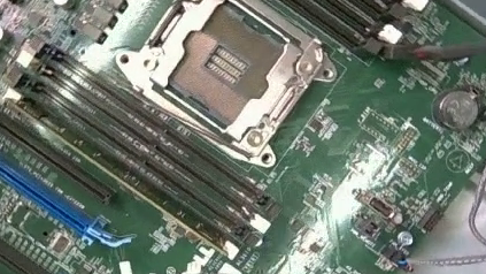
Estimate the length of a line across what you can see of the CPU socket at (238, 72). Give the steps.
True size ~ 8.3 cm
Edge pixels: (161, 21), (291, 108)
Size in the image = sqrt((291 - 161)**2 + (108 - 21)**2) = 156 px
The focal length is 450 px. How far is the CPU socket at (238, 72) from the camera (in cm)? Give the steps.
Depth = focal length * true size / size in the image = 450 * 8.3 / 156 = 23.9 cm
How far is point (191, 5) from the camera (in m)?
0.241
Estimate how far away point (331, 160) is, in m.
0.246
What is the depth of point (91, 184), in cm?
24.4
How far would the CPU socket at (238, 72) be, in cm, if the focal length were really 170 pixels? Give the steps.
Depth = focal length * true size / size in the image = 170 * 8.3 / 156 = 9.0 cm
